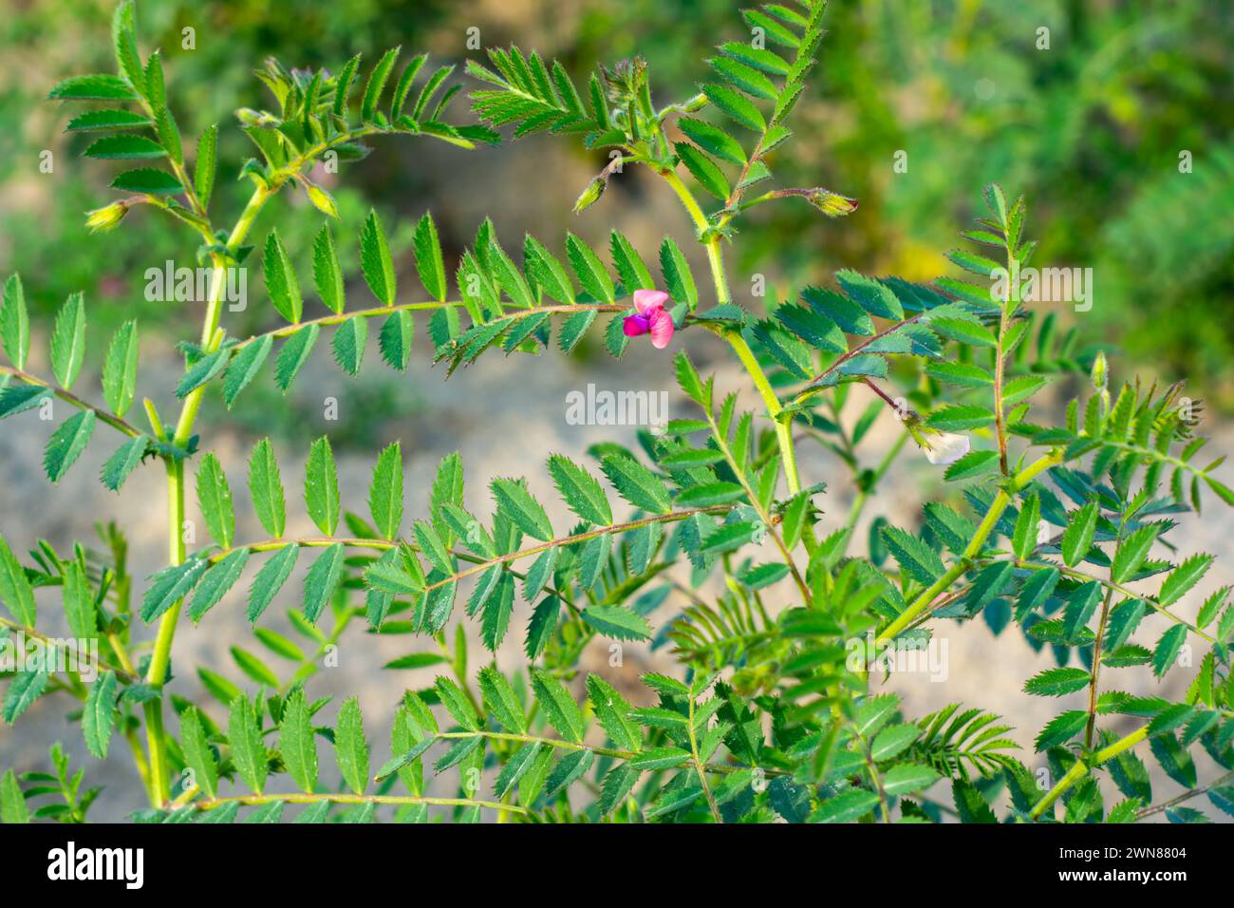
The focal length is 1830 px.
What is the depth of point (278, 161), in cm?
28.3
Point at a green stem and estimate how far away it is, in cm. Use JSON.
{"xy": [179, 508], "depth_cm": 28.5}
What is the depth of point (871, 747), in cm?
25.5
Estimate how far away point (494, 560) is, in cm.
28.1
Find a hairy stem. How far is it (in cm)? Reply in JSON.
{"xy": [971, 547], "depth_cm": 26.4}
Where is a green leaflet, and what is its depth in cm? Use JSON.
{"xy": [322, 487], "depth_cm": 28.8}
